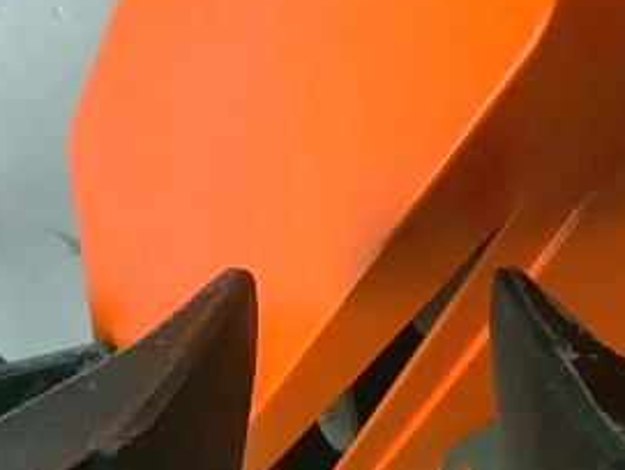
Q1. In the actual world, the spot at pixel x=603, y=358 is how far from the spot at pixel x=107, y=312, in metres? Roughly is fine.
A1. 0.29 metres

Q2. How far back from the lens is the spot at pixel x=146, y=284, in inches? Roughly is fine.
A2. 12 inches

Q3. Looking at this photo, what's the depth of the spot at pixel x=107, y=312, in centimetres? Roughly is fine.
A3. 36 centimetres

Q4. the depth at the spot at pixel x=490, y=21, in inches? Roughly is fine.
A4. 5 inches

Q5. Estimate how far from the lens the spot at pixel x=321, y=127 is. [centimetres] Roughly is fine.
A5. 17 centimetres

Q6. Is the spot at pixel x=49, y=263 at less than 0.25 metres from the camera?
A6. No

